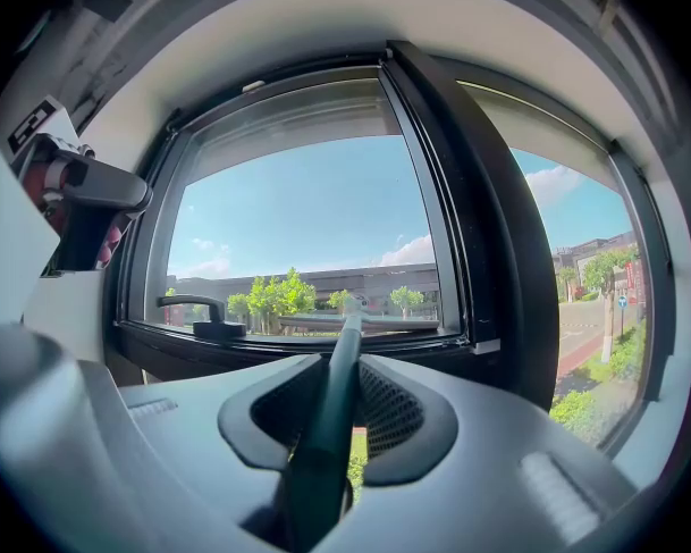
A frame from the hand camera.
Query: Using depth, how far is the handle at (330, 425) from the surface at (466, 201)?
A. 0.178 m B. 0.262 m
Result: B.
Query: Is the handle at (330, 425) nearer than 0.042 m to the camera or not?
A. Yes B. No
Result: B.
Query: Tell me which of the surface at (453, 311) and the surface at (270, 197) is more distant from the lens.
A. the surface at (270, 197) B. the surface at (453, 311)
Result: A.
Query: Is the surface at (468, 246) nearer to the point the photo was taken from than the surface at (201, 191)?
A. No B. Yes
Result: B.
